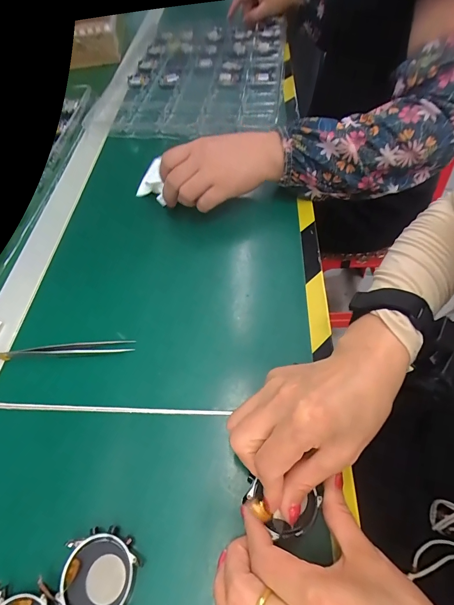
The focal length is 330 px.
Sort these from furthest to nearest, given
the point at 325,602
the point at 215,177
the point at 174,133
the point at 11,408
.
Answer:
1. the point at 174,133
2. the point at 215,177
3. the point at 11,408
4. the point at 325,602

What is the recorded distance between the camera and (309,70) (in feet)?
2.526

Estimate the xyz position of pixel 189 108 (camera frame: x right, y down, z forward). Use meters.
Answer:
(-0.061, -0.313, 0.526)

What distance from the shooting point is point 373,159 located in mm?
365

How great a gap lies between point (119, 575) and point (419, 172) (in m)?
0.487

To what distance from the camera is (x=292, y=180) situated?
14.74 inches

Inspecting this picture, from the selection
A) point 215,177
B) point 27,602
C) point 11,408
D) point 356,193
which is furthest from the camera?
point 356,193

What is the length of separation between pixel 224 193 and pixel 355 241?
0.424 m

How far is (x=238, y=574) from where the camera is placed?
180 millimetres

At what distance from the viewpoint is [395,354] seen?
226mm

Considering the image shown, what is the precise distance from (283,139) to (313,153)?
0.117 ft

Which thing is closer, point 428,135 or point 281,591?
point 281,591

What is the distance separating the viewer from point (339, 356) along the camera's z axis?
238mm

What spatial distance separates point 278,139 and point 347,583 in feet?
1.237

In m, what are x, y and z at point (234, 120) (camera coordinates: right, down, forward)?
(0.012, -0.285, 0.510)

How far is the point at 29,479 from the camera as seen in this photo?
9.83 inches

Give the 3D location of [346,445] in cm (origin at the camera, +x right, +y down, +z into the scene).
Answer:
(7.2, 8.7, 19.9)

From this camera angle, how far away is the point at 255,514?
20.7 centimetres

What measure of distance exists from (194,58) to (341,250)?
0.489m

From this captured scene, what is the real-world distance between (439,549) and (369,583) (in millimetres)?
208

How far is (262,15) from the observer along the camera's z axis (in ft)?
2.182

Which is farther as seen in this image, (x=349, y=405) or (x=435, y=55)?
(x=435, y=55)

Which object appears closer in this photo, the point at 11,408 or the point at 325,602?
the point at 325,602
